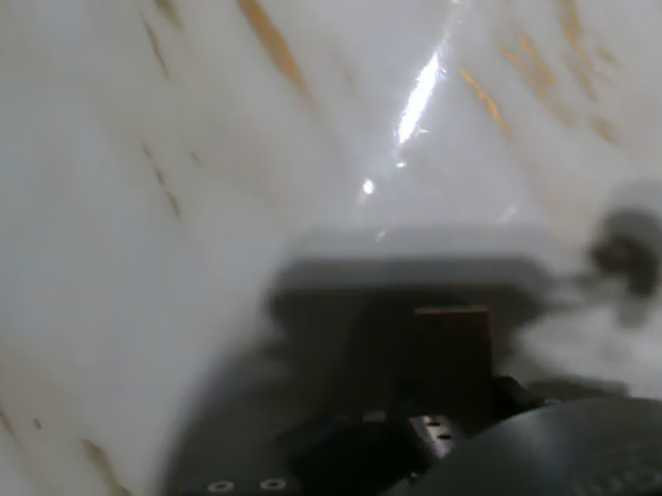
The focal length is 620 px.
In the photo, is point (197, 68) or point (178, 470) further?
point (178, 470)

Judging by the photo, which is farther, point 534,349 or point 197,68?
point 534,349

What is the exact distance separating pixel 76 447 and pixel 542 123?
24.7cm

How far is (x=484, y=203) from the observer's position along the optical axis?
0.267 m

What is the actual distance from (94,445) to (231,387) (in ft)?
0.215

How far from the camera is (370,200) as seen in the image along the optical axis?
26.6cm

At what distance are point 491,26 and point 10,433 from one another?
0.885 feet

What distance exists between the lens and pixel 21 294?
10.61 inches

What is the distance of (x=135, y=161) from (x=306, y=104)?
75mm

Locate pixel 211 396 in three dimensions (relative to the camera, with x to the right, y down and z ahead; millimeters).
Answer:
(-53, 65, 277)

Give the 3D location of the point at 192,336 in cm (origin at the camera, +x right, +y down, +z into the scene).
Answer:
(-6.0, 3.9, 27.3)

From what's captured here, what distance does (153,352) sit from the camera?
27.4cm

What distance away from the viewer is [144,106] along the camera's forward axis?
0.848 feet

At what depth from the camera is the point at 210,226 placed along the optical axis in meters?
0.266

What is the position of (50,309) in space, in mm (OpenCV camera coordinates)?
(-120, 26, 271)

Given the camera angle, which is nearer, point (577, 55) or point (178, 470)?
point (577, 55)

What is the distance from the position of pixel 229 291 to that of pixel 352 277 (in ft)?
0.175

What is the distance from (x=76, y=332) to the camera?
27.2cm

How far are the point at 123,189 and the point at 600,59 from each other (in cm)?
20.6

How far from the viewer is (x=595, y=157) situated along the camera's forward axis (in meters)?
0.265

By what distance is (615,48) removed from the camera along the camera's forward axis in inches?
10.13
